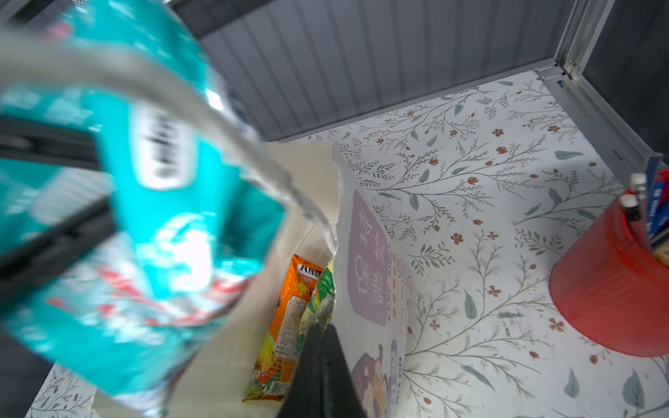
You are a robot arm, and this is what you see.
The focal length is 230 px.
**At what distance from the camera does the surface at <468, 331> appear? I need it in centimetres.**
approximately 29.5 cm

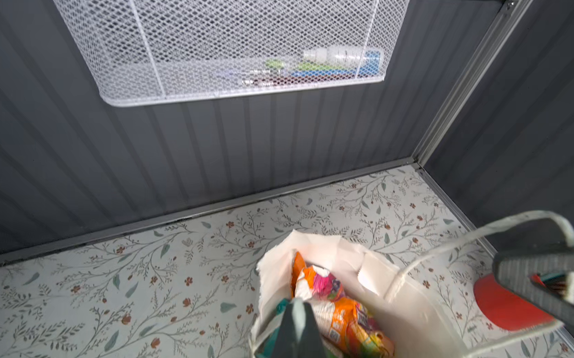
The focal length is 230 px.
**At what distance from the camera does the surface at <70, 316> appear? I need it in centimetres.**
approximately 44.2 cm

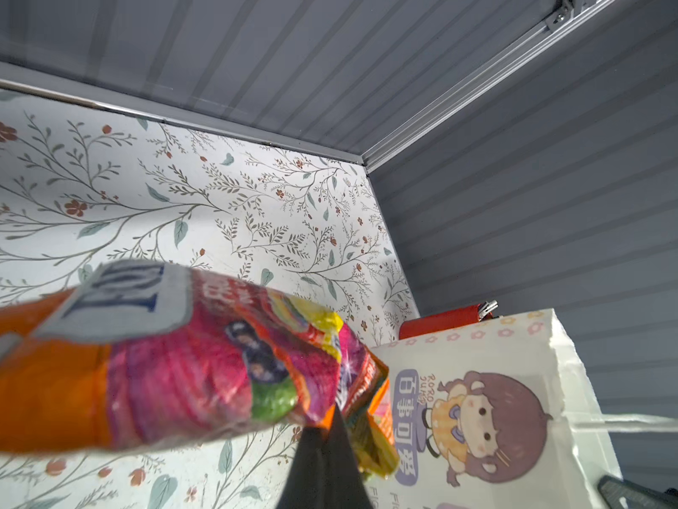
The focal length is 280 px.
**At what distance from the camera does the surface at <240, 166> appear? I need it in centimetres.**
approximately 41.2 cm

